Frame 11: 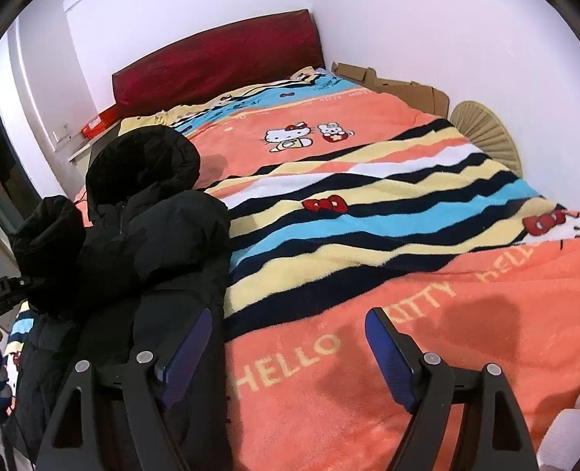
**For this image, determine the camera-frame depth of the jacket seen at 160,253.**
Roughly 270 mm

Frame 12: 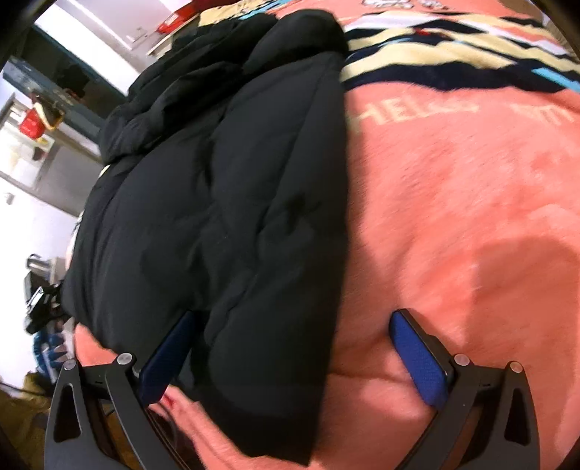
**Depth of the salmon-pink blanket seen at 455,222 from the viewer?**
Roughly 84 mm

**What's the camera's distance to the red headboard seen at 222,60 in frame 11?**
Roughly 1200 mm

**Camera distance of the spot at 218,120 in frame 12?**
Roughly 187 mm

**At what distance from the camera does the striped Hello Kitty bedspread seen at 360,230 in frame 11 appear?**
Roughly 312 mm

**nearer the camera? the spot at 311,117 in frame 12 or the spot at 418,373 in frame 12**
The spot at 418,373 in frame 12

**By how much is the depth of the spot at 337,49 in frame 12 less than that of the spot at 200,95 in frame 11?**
1120 mm

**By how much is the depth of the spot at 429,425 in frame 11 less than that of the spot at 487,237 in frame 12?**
34 mm

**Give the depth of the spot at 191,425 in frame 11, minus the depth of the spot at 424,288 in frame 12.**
47 mm

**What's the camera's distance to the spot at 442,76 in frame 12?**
Roughly 118 mm

